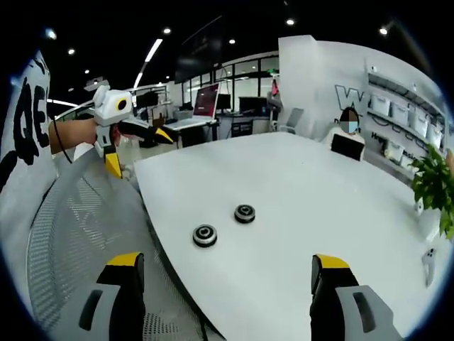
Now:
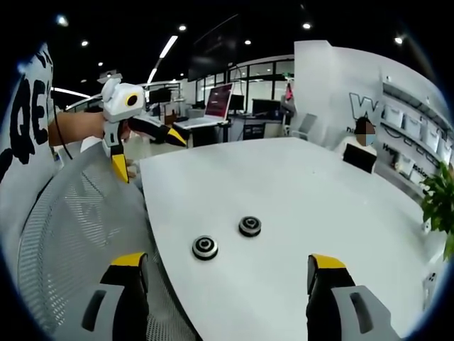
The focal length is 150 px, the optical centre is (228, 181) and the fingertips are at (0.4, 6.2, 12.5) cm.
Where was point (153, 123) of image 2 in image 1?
[141, 125]
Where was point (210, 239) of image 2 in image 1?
[209, 227]
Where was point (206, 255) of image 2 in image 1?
[206, 242]
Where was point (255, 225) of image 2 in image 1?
[249, 212]
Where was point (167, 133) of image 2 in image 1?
[155, 133]
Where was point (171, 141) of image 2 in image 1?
[159, 140]
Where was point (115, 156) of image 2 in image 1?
[109, 155]
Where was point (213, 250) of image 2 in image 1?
[212, 237]
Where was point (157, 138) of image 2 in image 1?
[145, 138]
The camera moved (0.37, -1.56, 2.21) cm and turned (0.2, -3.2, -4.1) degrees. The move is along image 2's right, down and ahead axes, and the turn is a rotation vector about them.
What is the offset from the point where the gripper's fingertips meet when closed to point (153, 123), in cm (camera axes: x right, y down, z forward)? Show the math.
Match in image 1: (141, 125)
Lens distortion: too large to triangulate
Depth ≈ 25.5 cm
Right of the camera ≈ -14.8 cm
Down from the camera ≈ -11.4 cm
Offset = (right, down, depth) - fingertips = (-14.8, -11.4, 25.5) - (0.4, 6.2, 12.5) = (-15.2, -17.6, 13.0) cm
Is that point where the fingertips would close? no
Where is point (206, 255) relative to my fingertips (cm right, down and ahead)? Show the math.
Match in image 1: (206, 242)
Lens distortion: too large to triangulate
Depth ≈ 21.3 cm
Right of the camera ≈ -3.5 cm
Down from the camera ≈ 11.6 cm
Offset = (right, down, depth) - fingertips = (-3.5, 11.6, 21.3) - (0.4, 6.2, 12.5) = (-3.9, 5.4, 8.8) cm
Is that point where the fingertips would close? no
